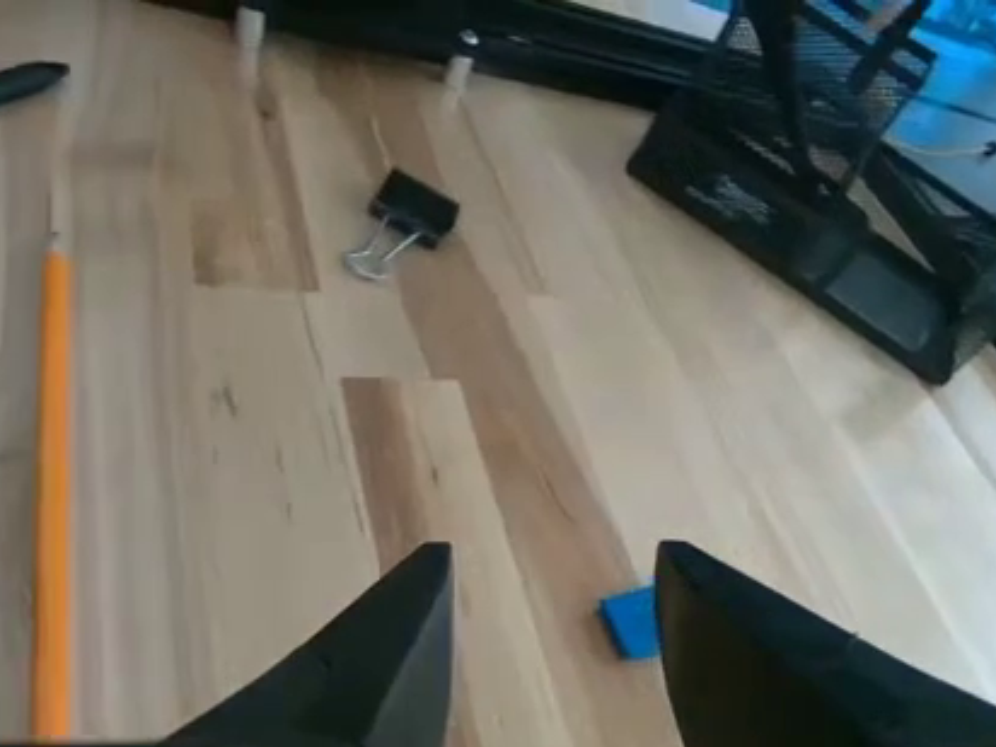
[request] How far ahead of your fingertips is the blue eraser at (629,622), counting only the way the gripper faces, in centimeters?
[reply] Approximately 11.1 cm.
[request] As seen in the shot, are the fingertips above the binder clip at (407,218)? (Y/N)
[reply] N.
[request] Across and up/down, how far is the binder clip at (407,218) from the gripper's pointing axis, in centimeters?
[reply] Left: 4.5 cm, up: 2.6 cm.
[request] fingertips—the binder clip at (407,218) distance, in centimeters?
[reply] Approximately 23.7 cm.
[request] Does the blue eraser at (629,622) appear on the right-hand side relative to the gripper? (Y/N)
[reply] Y.
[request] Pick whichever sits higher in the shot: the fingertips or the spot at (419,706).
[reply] The fingertips.
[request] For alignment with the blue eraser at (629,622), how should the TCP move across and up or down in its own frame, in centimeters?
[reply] Right: 3.1 cm, down: 8.4 cm.
